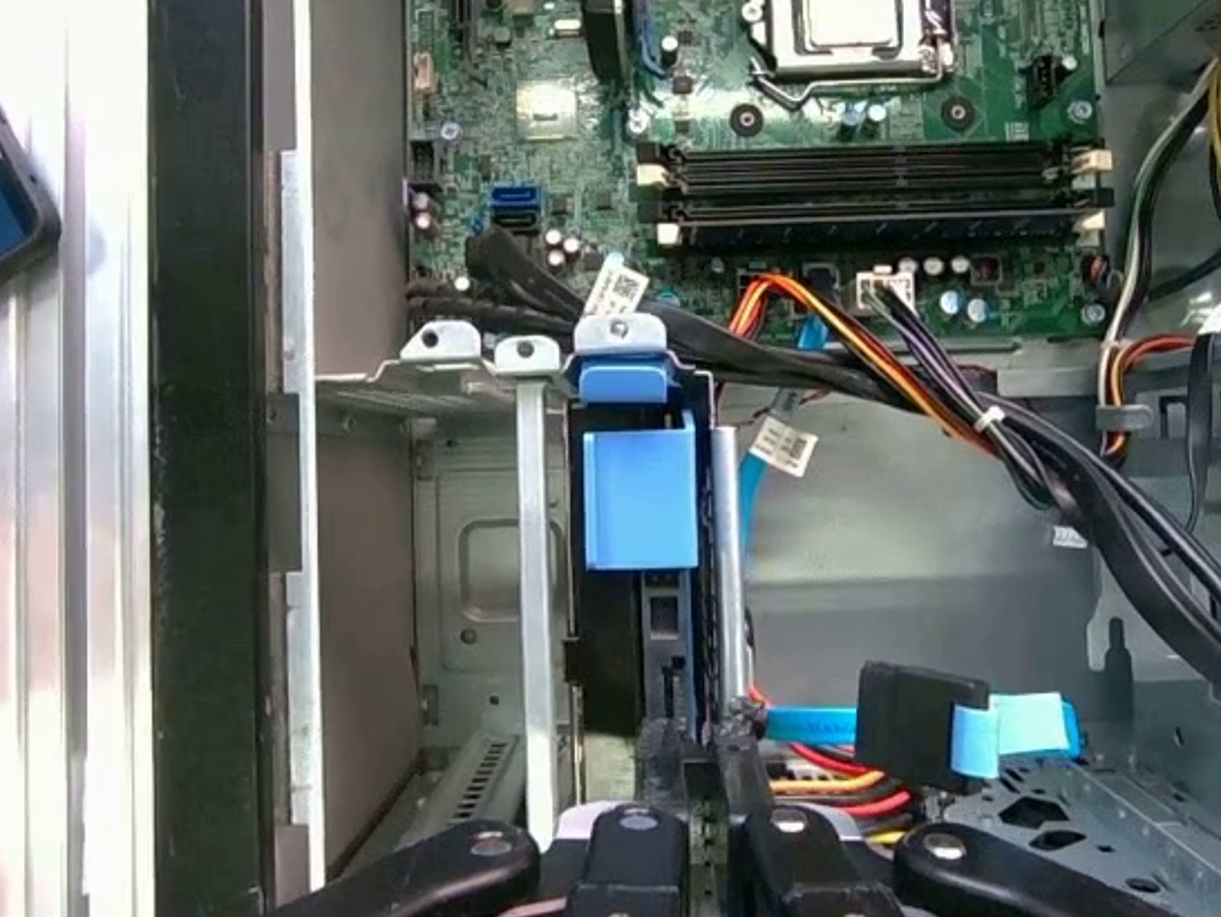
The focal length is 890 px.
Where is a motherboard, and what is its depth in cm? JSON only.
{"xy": [714, 74], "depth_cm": 31.3}
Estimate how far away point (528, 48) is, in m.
0.31
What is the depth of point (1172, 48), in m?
0.29
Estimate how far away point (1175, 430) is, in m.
0.26
